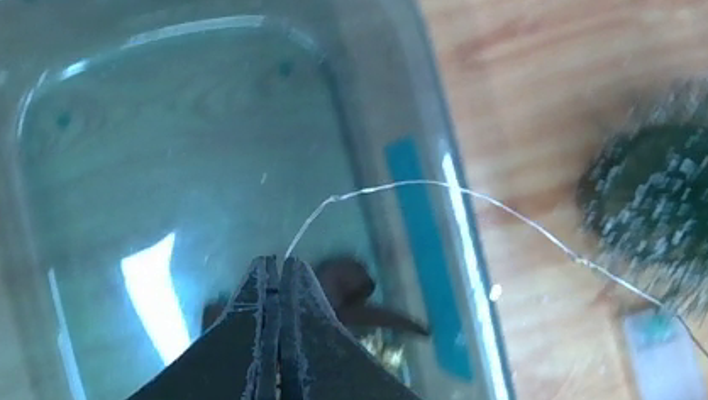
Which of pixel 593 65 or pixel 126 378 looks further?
pixel 593 65

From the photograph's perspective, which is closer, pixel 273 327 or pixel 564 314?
pixel 273 327

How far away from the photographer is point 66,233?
1.306 ft

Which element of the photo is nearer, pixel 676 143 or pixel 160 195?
pixel 676 143

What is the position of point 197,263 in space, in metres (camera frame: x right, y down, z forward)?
(-0.090, 0.036, 0.409)

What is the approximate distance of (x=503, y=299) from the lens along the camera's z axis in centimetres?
43.7

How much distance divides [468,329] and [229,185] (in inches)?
6.04

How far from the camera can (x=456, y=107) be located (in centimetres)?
43.0

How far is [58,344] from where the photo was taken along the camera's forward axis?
1.308 ft

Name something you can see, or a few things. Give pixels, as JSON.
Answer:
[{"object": "thin wire", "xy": [503, 205]}]

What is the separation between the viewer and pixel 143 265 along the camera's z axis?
40.5 cm

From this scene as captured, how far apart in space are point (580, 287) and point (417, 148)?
0.154 metres

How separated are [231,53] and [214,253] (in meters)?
0.114

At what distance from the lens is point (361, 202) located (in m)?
0.422

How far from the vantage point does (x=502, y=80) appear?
1.423ft

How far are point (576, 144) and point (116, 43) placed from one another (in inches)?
10.71

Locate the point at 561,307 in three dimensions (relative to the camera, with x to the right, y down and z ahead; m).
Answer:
(0.120, 0.063, 0.442)

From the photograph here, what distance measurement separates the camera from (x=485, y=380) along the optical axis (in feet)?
1.147
